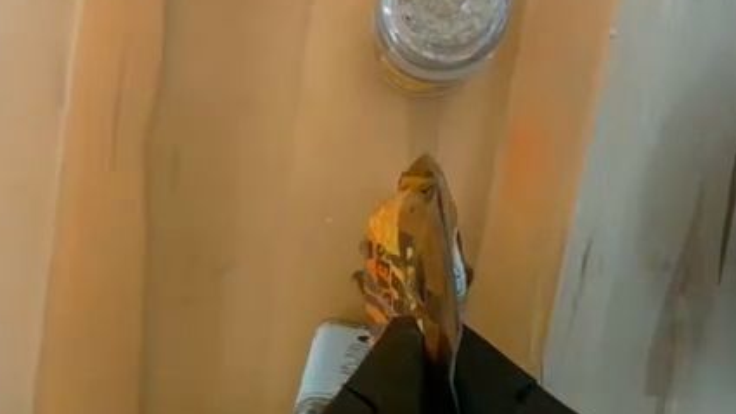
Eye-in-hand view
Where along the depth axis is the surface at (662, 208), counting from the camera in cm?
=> approx. 22.2 centimeters
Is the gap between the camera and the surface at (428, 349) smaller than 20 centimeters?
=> yes
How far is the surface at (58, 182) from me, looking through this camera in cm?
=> approx. 21.7 centimeters
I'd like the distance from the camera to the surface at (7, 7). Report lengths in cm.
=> approx. 21.3 centimeters
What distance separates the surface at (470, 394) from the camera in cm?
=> approx. 7.1 centimeters
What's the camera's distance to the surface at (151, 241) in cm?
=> approx. 21.9 centimeters
